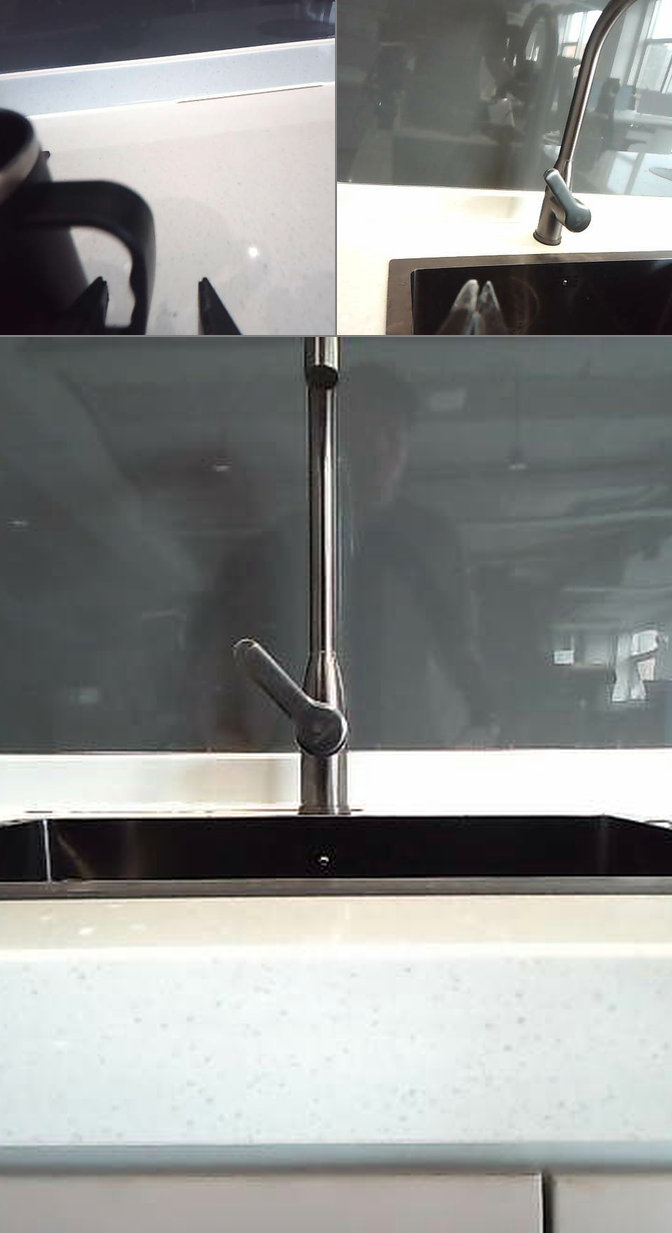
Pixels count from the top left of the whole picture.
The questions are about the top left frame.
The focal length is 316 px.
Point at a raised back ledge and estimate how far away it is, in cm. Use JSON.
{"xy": [187, 69], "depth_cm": 40.0}
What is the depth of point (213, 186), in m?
0.252
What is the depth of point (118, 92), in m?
0.406
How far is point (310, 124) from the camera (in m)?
0.330
